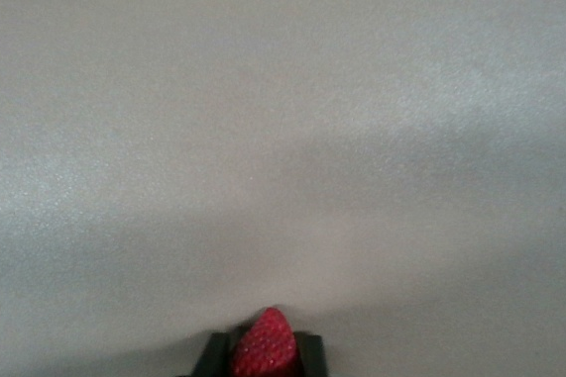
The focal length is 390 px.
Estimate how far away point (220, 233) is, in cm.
15.5
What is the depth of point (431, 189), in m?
0.154
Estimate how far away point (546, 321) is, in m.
0.161
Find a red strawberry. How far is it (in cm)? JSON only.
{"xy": [263, 358], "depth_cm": 13.9}
